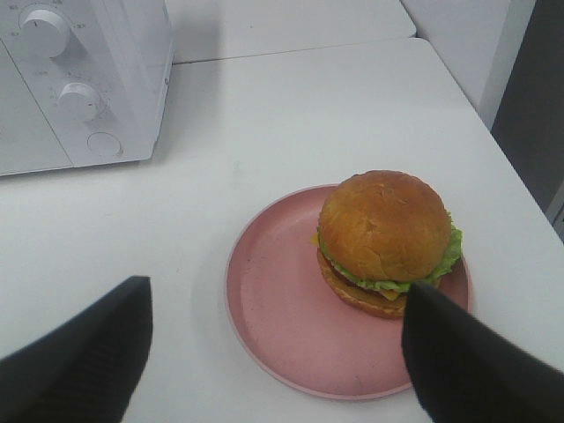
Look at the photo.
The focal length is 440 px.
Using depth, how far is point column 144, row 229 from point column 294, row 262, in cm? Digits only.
16.9
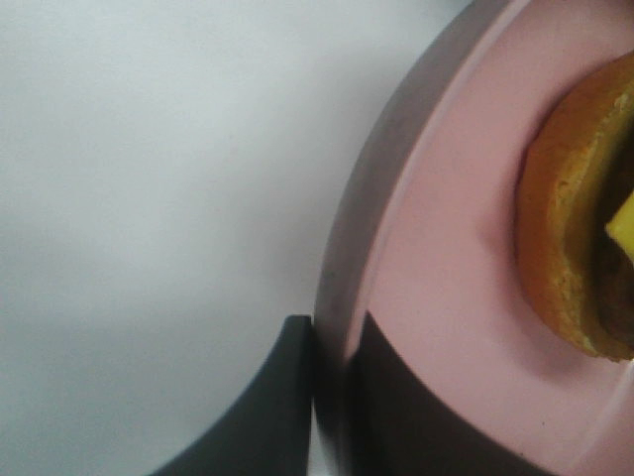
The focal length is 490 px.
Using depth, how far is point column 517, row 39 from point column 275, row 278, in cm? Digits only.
13.2
